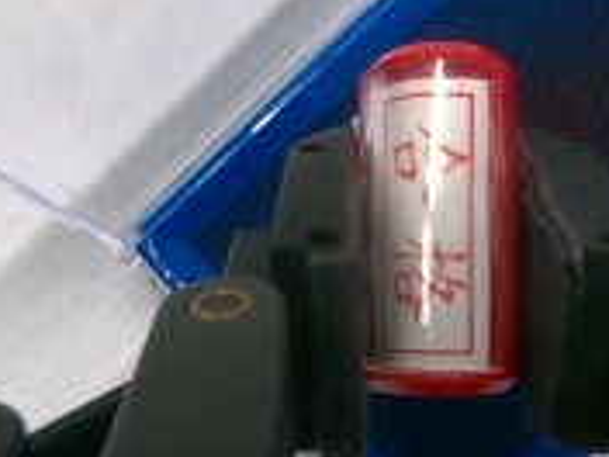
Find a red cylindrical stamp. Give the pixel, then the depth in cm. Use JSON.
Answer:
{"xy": [437, 219], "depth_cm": 9.9}

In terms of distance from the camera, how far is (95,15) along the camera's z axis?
162mm

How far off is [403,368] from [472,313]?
12mm

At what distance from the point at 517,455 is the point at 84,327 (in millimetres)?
88

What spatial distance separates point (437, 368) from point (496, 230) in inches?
0.80

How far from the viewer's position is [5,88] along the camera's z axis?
164mm

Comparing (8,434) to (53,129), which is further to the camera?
(53,129)

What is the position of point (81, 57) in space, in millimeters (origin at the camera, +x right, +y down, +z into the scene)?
(-45, -35, 162)

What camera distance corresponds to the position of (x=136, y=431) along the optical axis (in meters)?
0.063

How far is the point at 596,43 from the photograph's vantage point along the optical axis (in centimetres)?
12.8

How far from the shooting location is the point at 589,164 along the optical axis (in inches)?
3.94

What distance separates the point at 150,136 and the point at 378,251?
0.071 m

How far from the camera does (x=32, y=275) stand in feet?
0.518

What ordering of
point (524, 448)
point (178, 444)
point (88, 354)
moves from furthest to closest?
point (88, 354) → point (524, 448) → point (178, 444)

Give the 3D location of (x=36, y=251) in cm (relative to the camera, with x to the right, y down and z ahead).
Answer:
(-5.4, 0.5, 15.8)

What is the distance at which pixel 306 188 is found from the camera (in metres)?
0.097

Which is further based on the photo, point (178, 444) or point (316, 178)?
point (316, 178)

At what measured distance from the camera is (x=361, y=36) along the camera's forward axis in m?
0.133
